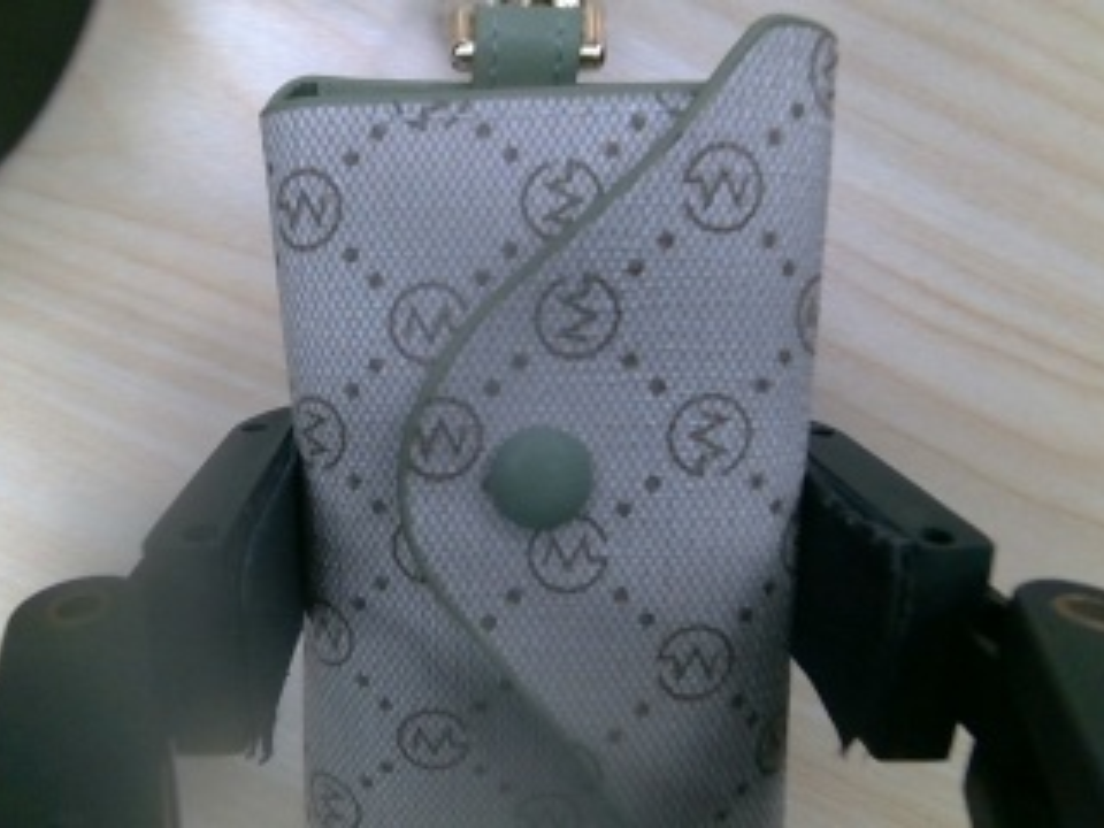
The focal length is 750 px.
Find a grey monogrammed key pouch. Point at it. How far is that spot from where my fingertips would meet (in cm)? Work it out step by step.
Where the fingertips would meet: at (520, 457), depth ≈ 11.2 cm
Grey monogrammed key pouch: at (550, 243), depth ≈ 7.2 cm
Ahead = object depth - fingertip depth = 7.2 - 11.2 = -4.0 cm
Right of the fingertips ≈ 0.0 cm
Down from the fingertips ≈ -2.3 cm
Straight-line distance = √(ahead² + right² + down²) = √((-4.0)² + 0.0² + (-2.3)²) = 4.6 cm
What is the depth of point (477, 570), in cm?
7.8
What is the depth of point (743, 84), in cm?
6.9
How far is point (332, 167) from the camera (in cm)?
7.3
